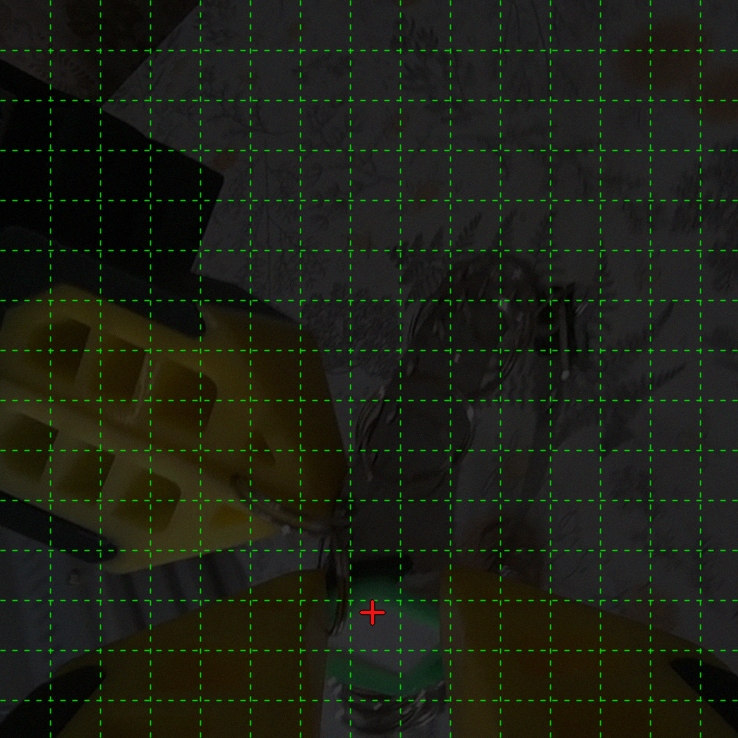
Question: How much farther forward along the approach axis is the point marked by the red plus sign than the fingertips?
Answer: ~1.2 cm

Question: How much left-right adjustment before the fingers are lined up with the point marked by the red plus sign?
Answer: 0.2 cm to the left

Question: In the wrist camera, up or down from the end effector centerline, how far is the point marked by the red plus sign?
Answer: 1.6 cm down

